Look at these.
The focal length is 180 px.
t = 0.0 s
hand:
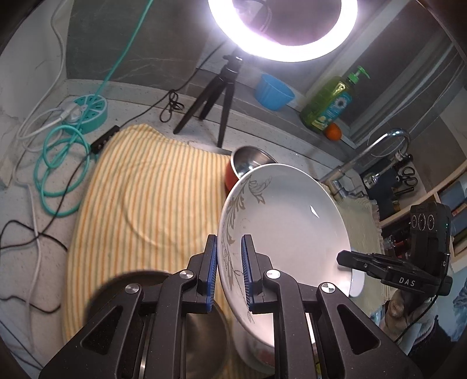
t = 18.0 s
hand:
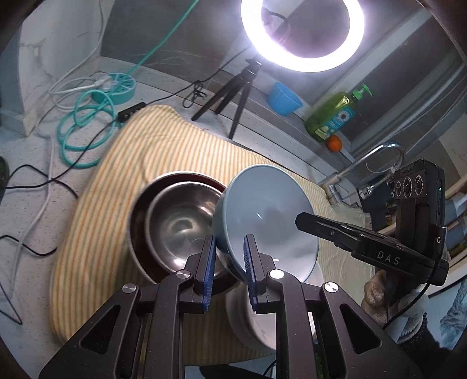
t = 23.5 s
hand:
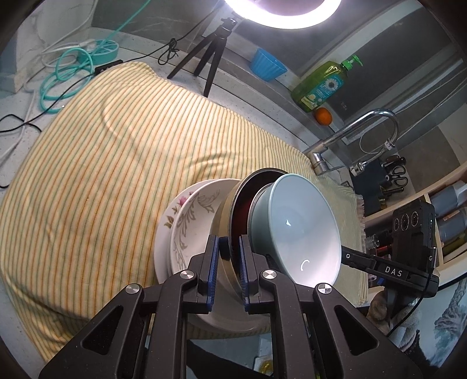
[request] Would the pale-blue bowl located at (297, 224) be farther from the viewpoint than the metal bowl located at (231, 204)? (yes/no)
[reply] yes
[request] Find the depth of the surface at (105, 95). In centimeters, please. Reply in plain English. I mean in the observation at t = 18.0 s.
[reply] In camera coordinates, the surface at (105, 95) has a depth of 24.1 cm.
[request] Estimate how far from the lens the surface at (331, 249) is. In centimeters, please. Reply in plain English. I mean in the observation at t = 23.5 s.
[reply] Measured from the camera, the surface at (331, 249) is 15.0 cm away.
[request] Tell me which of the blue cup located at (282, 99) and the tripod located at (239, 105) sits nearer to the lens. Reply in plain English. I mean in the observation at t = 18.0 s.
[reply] From the camera's viewpoint, the closer of the blue cup located at (282, 99) and the tripod located at (239, 105) is the tripod.
